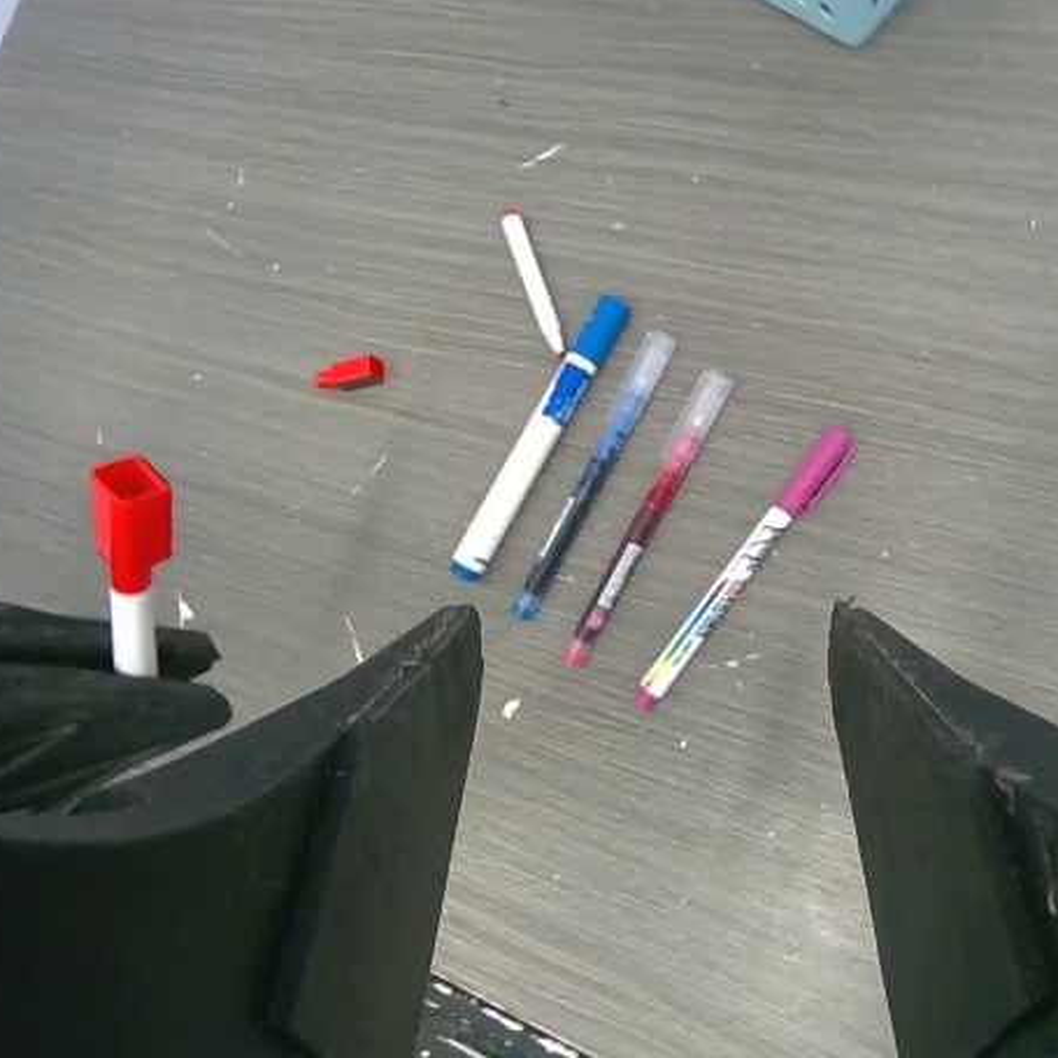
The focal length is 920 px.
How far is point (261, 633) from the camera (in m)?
0.445
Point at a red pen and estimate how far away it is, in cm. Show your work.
Position in the image: (705, 401)
Edge pixels: (567, 664), (722, 372)
Size in the image = sqrt((722 - 567)^2 + (664 - 372)^2) = 331 px
Actual size ≈ 14.2 cm
Distance from the camera = focal length * actual size / size in the image = 920 * 14.2 / 331 = 39.5 cm
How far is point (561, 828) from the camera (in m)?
0.382
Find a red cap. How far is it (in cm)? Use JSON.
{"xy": [131, 494], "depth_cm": 19.3}
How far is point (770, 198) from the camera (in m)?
0.415
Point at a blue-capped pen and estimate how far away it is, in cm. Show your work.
Position in the image: (654, 354)
Edge pixels: (523, 617), (664, 334)
Size in the image = sqrt((664 - 523)^2 + (617 - 334)^2) = 316 px
Actual size ≈ 14.0 cm
Distance from the camera = focal length * actual size / size in the image = 920 * 14.0 / 316 = 40.8 cm
